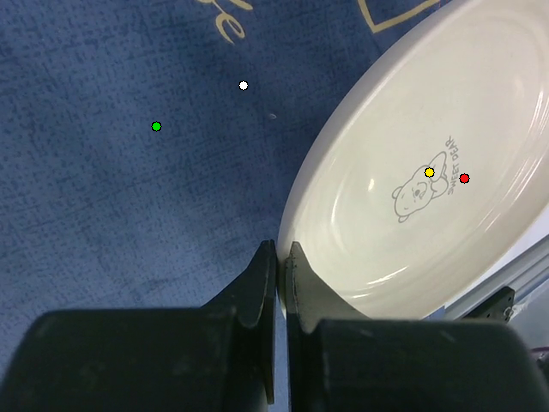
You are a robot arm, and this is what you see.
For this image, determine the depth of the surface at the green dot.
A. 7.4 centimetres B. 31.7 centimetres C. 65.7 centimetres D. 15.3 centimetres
D
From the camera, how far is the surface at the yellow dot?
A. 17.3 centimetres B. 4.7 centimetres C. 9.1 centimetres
A
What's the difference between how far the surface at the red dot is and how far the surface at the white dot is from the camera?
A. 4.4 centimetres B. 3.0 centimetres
B
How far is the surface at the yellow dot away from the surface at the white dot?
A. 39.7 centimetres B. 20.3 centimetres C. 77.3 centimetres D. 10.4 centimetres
D
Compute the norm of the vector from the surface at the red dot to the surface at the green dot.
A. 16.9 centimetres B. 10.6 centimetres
A
